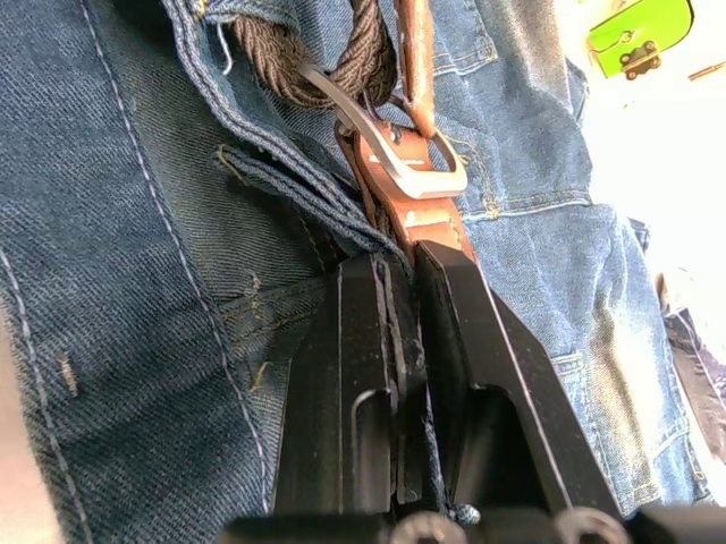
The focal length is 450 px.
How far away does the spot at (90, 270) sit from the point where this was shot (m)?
0.096 meters.
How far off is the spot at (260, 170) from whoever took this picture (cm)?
10.9 centimeters.
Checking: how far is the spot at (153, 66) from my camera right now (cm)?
11.3 centimeters.
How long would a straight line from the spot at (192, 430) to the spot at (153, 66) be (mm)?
91 millimeters.
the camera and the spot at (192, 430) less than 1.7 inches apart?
No.
